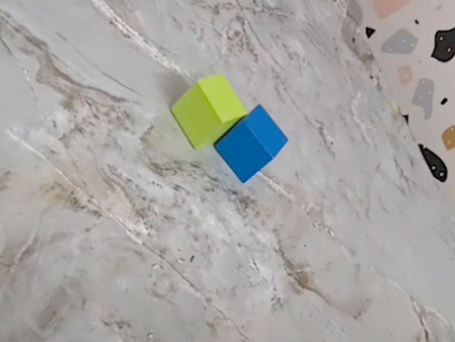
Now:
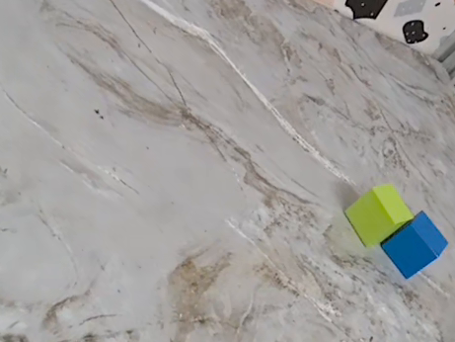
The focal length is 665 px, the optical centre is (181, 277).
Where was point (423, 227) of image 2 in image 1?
[258, 124]
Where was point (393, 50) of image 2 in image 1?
out of view
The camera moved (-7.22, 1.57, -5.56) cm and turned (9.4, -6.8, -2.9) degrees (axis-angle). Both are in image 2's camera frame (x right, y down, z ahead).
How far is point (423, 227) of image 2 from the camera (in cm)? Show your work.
Same point in image 1: (258, 124)
Lens distortion: small, but non-square pixels can throw off triangulation
Depth by eye: about 48.2 cm
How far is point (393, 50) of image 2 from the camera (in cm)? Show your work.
Same point in image 1: out of view, so can't triangulate
Depth by eye: about 72.0 cm
